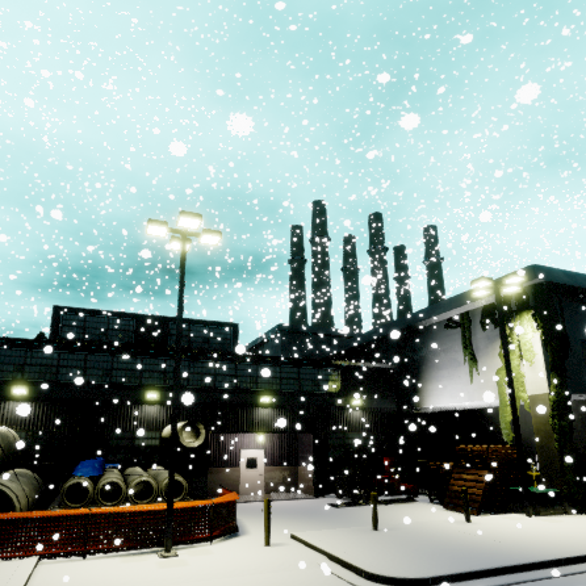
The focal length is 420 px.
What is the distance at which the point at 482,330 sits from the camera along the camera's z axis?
75.2 ft

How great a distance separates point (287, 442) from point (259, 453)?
1.90 m

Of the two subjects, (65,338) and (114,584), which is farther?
(65,338)

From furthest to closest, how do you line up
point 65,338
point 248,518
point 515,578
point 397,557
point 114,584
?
1. point 65,338
2. point 248,518
3. point 397,557
4. point 515,578
5. point 114,584

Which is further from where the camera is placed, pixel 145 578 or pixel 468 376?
pixel 468 376

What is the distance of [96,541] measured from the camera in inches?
456

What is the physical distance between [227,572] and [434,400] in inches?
731

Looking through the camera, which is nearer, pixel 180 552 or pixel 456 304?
pixel 180 552

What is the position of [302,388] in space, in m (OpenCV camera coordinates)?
(0.54, 5.79, 24.43)

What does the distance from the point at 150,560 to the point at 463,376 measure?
18.9 m

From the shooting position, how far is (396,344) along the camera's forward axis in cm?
2861

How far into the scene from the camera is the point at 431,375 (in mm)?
25832

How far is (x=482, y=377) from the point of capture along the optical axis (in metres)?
22.4

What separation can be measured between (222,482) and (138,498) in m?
8.43

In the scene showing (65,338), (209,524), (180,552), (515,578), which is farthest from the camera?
(65,338)

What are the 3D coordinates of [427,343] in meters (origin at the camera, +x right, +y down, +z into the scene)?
(8.35, 3.37, 26.57)

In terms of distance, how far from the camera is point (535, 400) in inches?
750

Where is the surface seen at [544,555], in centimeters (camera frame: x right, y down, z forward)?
(661, 697, 1081)

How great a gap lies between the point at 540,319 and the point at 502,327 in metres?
2.10

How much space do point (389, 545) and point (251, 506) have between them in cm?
950

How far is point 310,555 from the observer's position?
11112 mm

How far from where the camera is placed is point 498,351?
21.8 m

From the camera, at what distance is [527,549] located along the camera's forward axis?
11.4 m
